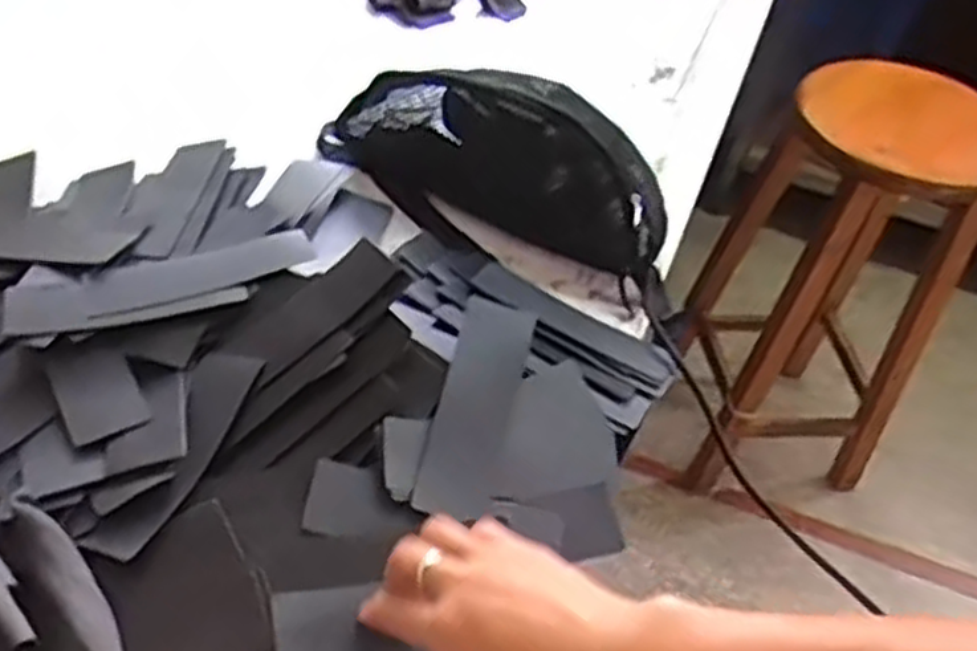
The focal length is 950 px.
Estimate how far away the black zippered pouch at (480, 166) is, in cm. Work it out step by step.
Edge pixels: (318, 137), (667, 219)
Physical span ≈ 27.7 cm
Apparent span = √((667 - 318)² + (219 - 137)²) = 359 px
Depth = focal length · physical span / apparent span = 950 · 27.7 / 359 = 73.3 cm
